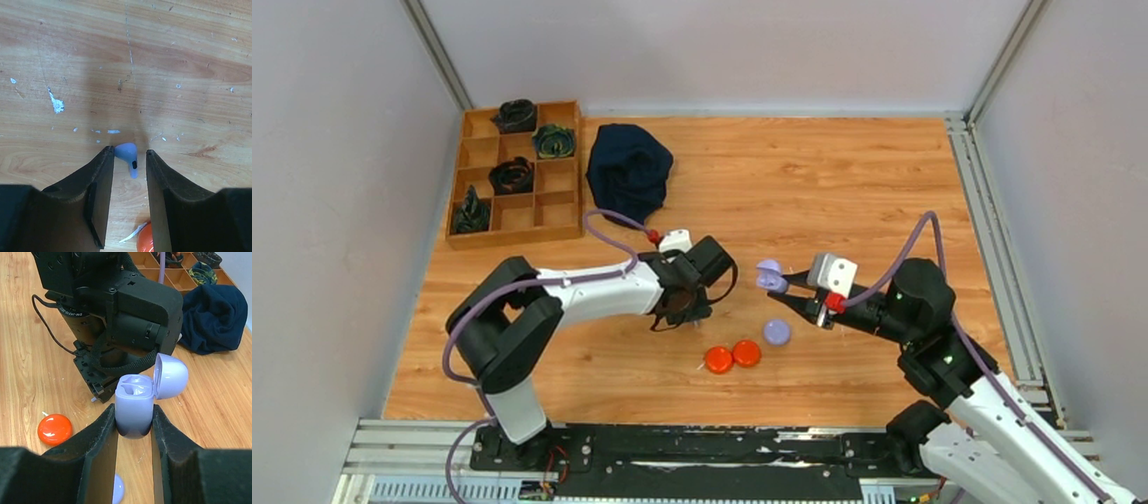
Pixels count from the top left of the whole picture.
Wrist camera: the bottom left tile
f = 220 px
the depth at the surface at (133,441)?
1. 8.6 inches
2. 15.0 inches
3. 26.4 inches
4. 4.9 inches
2
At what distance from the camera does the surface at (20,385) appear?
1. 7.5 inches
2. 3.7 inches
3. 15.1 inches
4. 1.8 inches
3
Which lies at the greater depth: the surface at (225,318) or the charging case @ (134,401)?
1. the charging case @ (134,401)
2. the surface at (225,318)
2
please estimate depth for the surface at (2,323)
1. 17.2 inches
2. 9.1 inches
1
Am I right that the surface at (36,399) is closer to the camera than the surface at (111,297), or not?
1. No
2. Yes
1
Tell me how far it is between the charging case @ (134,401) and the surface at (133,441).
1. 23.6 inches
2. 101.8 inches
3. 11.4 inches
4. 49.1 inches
3
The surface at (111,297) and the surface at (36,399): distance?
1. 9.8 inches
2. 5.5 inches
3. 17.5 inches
1
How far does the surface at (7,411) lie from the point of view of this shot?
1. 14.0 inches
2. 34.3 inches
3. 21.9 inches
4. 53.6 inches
1
